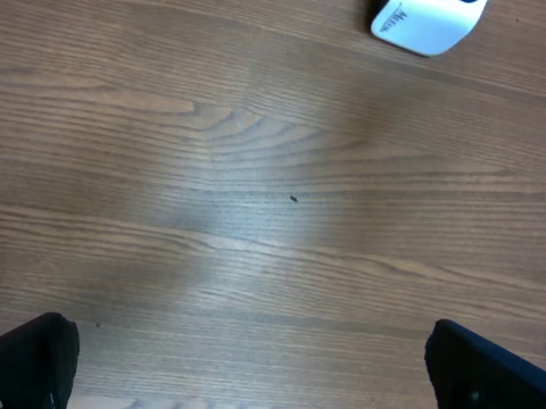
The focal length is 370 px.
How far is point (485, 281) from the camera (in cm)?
41.8
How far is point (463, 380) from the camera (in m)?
0.08
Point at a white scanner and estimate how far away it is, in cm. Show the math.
Location: (423, 26)
Endpoints: (371, 27), (472, 27)
Apparent span = 472 - 371 = 101 px
Real span ≈ 9.4 cm
Depth = focal length × real span / apparent span = 370 × 9.4 / 101 = 34.4 cm
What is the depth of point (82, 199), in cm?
33.4
